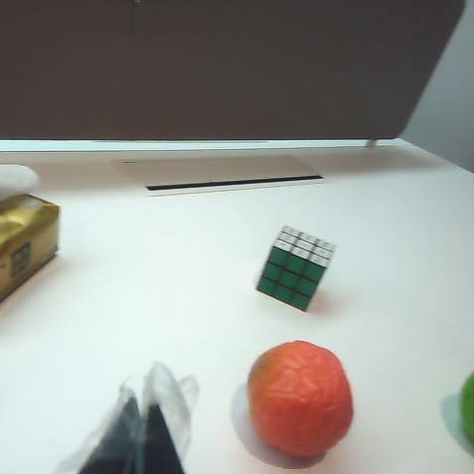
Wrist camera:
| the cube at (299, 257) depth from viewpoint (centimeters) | 44.2 |
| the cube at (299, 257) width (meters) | 0.054 |
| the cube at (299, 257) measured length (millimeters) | 77 |
